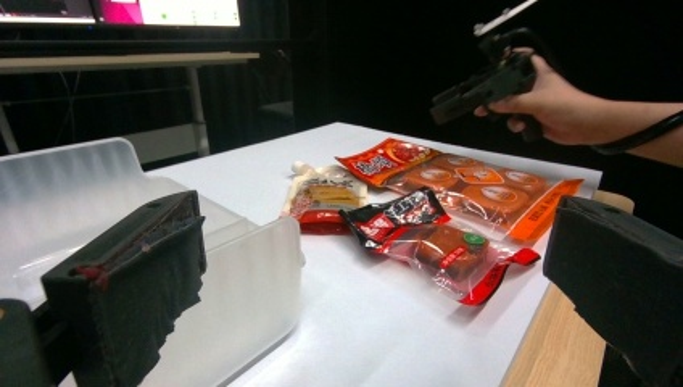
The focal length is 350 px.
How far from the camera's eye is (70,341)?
0.053 metres

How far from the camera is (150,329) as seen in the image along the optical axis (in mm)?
66

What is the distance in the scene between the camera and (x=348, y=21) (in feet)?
4.842

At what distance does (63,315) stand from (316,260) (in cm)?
25.5

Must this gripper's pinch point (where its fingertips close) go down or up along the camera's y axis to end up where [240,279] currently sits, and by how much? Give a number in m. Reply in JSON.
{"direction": "down", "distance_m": 0.034}

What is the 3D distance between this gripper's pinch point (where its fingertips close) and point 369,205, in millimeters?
241

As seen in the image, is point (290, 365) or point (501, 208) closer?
point (290, 365)

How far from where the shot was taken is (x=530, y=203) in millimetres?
380

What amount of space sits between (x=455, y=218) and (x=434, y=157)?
6.58 inches

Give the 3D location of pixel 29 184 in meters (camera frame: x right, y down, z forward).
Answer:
(-0.248, -0.008, 0.276)

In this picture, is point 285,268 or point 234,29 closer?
point 285,268

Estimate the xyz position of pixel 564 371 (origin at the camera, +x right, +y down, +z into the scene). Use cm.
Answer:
(14.4, 11.4, 22.3)

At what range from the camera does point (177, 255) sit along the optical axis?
73mm

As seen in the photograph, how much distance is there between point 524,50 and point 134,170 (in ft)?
1.467

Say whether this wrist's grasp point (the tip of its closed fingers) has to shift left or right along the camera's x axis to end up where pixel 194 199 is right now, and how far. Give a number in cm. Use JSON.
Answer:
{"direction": "left", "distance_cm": 4.5}

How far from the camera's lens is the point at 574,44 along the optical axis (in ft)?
2.781

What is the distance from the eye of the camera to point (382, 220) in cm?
33.7

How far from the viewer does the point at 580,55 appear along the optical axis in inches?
33.27

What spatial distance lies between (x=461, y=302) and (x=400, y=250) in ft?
0.239

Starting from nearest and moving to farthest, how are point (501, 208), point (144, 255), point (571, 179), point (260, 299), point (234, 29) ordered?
point (144, 255)
point (260, 299)
point (501, 208)
point (571, 179)
point (234, 29)

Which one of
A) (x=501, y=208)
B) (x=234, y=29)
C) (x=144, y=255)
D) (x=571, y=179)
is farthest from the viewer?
(x=234, y=29)

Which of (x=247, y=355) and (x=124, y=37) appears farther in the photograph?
(x=124, y=37)

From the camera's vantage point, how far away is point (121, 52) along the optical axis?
3.428 feet

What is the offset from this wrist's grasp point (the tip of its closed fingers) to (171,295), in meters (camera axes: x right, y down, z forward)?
(-0.045, 0.014, -0.042)

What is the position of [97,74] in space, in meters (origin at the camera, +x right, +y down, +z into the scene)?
(-1.163, -0.567, 1.652)

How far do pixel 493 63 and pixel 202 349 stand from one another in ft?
1.470

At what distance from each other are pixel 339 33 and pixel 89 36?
1.023 metres
